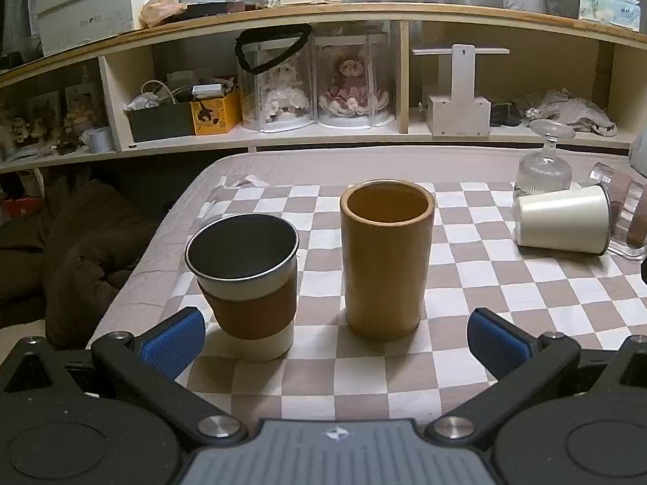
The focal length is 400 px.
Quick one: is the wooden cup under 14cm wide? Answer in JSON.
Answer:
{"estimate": true}
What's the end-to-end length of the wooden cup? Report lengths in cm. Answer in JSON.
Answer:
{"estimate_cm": 13.6}
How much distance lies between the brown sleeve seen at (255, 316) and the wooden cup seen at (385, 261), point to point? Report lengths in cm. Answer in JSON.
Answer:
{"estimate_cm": 10.3}
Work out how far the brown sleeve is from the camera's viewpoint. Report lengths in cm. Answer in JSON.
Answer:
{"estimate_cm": 28.0}
